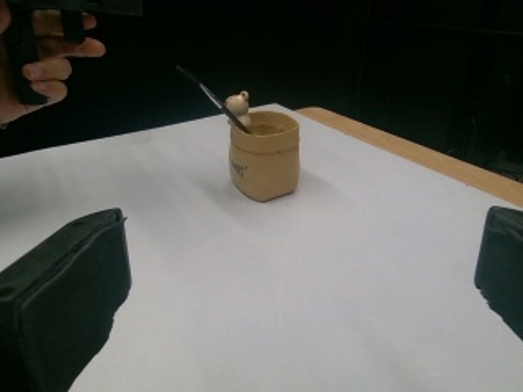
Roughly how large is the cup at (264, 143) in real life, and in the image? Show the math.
Real size ≈ 10.3 cm
Opposite edges: (264, 111), (264, 200)
Size in pixels = 200 - 111 = 89 px
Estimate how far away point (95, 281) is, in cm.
7.2
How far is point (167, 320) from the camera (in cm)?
24.9
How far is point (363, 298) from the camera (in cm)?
26.7
